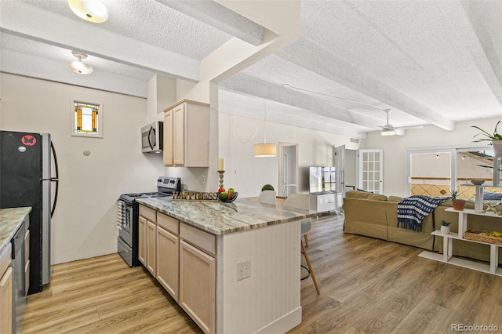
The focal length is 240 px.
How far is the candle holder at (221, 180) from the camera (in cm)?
294.7
